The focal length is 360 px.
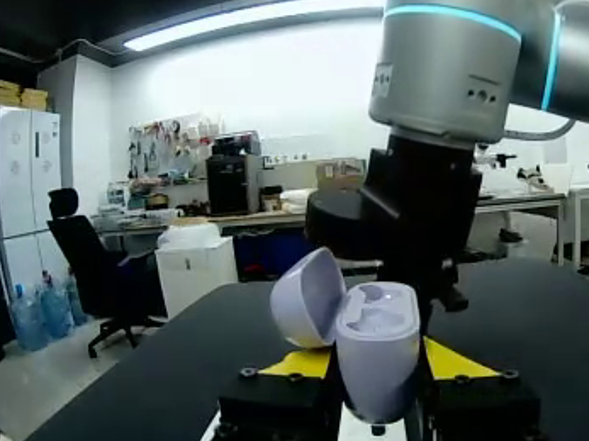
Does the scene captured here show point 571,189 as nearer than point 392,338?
No

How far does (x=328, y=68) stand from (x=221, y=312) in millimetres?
2952

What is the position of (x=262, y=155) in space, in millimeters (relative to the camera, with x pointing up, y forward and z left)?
(577, 3188, 301)

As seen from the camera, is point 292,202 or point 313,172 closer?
point 292,202

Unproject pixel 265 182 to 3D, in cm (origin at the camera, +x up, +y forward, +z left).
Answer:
(32.3, 307.7, 25.3)

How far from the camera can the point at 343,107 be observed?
3054 millimetres

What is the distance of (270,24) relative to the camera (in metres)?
3.136

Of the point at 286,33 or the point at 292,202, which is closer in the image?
the point at 292,202

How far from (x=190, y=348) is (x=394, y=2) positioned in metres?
0.447

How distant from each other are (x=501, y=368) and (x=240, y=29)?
364.6cm

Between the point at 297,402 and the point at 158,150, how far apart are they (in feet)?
12.266

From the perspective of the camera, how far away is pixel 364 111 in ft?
9.889

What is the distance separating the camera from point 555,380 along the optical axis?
23.5cm

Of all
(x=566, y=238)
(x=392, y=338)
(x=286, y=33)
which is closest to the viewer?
(x=392, y=338)

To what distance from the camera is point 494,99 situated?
182mm

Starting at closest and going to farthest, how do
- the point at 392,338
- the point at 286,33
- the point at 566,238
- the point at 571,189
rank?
the point at 392,338 → the point at 571,189 → the point at 566,238 → the point at 286,33

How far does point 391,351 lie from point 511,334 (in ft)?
1.123

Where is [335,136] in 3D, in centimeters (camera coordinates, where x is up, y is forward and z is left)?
(73.7, 308.3, -34.5)

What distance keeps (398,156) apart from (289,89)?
3157mm

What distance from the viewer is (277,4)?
8.443 feet

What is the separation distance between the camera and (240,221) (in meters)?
2.723

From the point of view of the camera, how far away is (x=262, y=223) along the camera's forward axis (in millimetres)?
2675

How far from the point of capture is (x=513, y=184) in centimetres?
245.5
